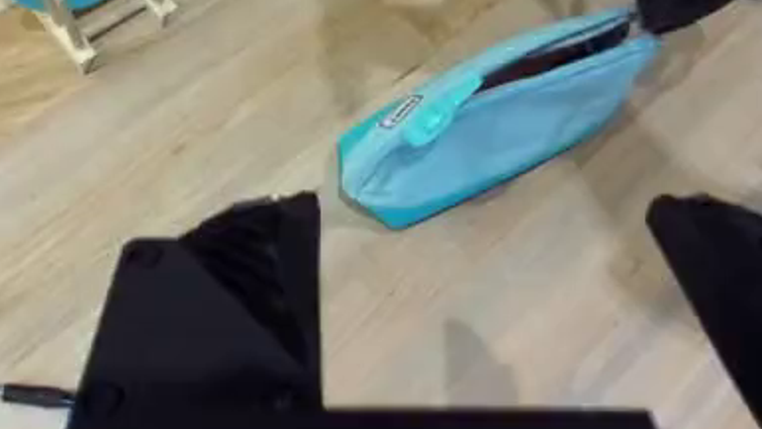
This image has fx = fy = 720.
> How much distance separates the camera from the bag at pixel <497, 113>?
Around 43.4 centimetres
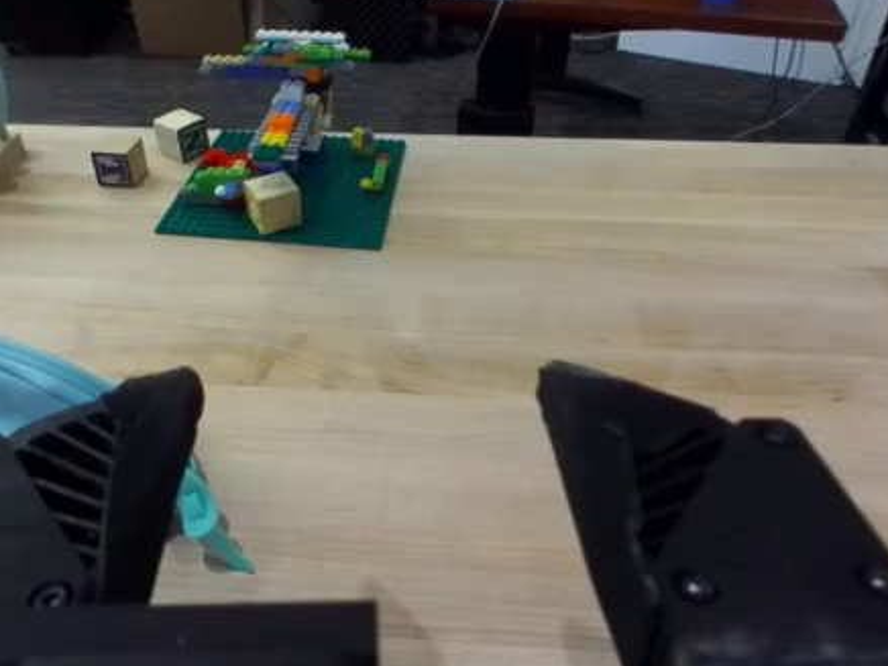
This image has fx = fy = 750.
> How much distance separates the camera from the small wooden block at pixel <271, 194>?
Around 49.5 centimetres
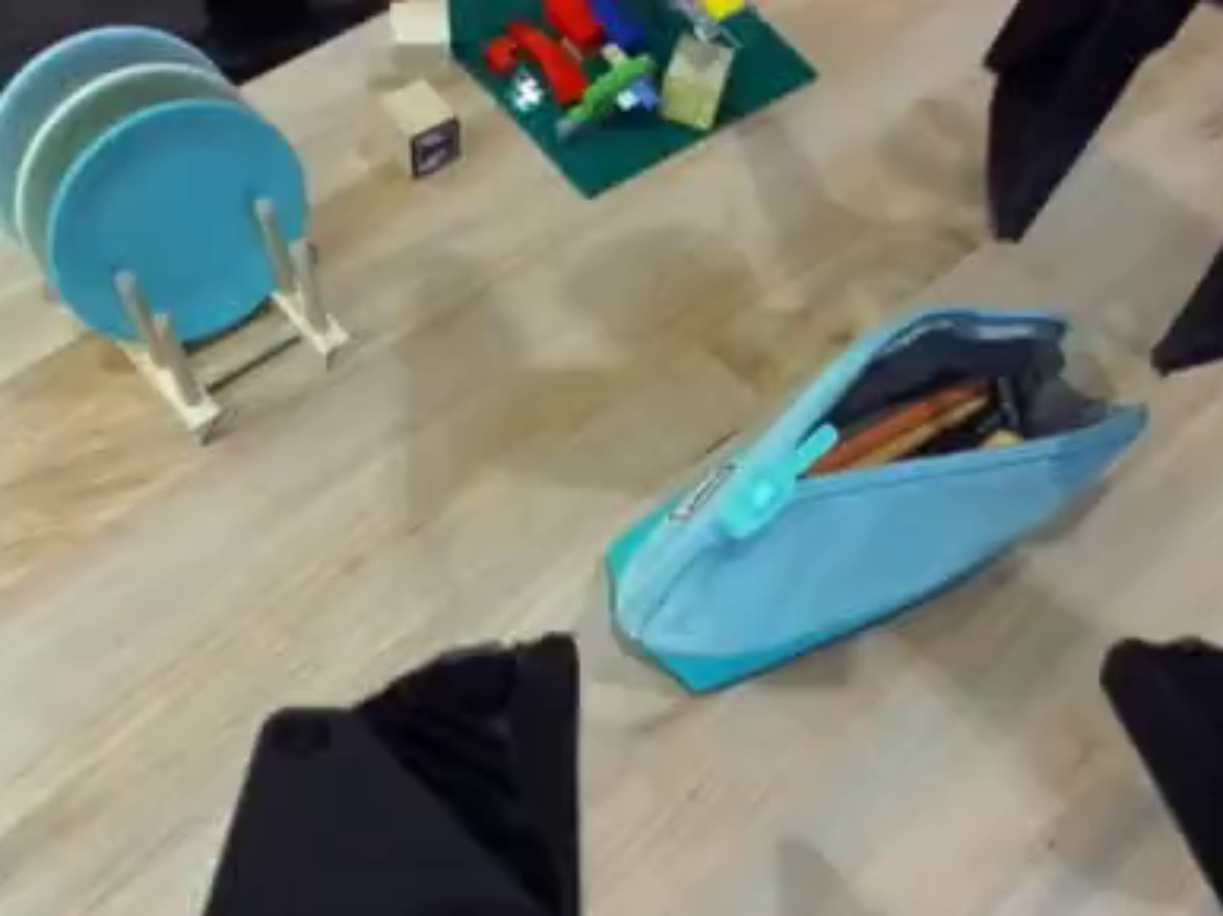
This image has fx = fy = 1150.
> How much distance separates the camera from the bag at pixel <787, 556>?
Around 43.3 centimetres
